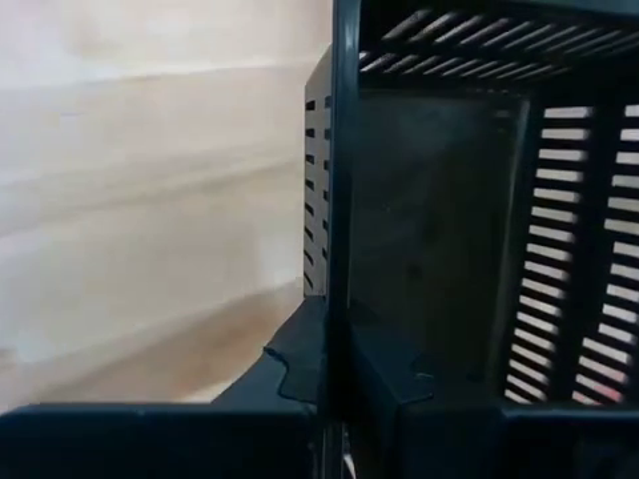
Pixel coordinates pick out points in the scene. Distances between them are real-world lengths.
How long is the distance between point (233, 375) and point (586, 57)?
222 millimetres

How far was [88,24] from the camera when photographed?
0.23 m

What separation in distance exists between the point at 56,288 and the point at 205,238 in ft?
0.26

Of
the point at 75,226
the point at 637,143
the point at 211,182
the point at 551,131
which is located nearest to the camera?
the point at 637,143

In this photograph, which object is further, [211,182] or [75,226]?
[211,182]

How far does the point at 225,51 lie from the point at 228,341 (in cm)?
17.4

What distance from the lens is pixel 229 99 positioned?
0.26m

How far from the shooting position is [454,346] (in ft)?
0.65

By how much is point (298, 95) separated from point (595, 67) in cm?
17.1

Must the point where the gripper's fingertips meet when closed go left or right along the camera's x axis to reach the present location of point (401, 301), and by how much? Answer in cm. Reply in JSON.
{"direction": "right", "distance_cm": 3.0}

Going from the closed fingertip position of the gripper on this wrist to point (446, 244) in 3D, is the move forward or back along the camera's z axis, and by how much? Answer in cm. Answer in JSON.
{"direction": "forward", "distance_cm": 7.8}

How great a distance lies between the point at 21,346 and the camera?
0.660ft

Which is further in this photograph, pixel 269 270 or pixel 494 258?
pixel 269 270

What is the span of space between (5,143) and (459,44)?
0.21m

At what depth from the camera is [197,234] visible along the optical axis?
0.802ft

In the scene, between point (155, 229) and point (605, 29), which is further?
point (155, 229)

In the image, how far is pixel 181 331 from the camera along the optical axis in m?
0.24

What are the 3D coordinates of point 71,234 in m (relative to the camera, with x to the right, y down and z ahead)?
(-0.128, -0.002, 0.215)

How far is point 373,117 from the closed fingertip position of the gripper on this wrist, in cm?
9.1

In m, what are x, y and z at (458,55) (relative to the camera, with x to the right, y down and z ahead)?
(0.046, -0.061, 0.145)

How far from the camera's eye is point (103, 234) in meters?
0.22

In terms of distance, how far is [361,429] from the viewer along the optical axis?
8.1 cm

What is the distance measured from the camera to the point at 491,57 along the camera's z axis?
0.487 ft

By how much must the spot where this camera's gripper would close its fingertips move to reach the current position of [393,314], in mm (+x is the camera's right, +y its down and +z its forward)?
(27, 12, 76)

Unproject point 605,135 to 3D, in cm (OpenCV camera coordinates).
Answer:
(10.8, -3.9, 16.7)

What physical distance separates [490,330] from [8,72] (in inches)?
10.43

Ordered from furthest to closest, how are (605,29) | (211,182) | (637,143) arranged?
(211,182) > (637,143) > (605,29)
